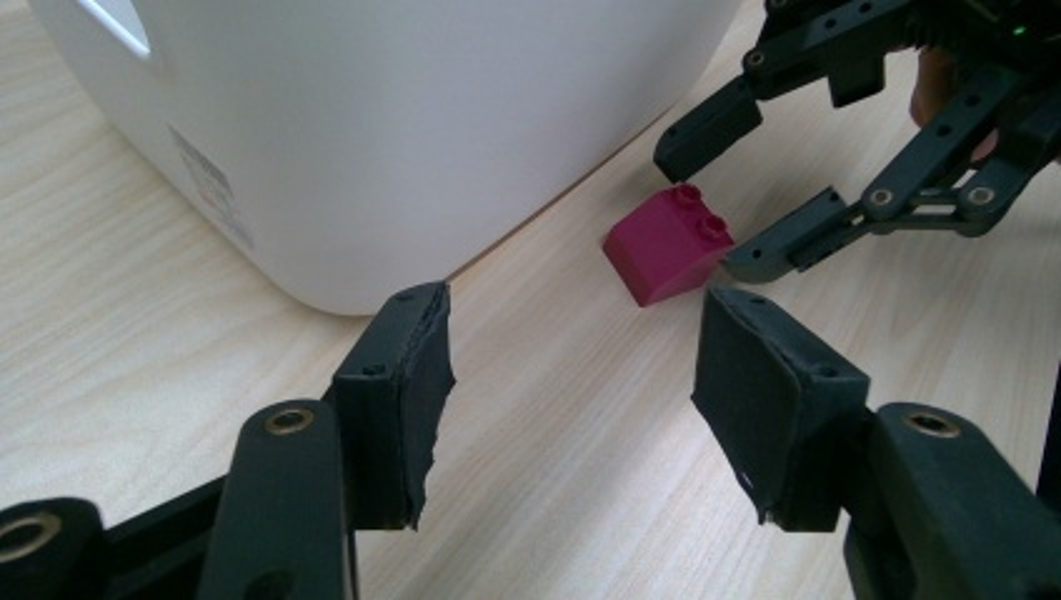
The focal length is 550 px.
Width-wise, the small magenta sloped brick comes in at 4.1 cm.
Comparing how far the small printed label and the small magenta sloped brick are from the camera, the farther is the small magenta sloped brick.
